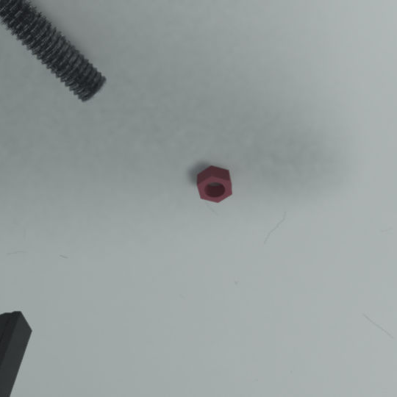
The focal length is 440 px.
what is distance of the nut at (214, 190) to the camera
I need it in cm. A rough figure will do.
13 cm

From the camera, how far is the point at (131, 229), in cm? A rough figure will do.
15 cm

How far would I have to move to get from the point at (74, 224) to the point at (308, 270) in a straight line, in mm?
87 mm

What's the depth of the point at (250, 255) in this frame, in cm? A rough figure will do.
16 cm

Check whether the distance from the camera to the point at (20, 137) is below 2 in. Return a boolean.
false

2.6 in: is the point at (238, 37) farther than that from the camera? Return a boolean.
true

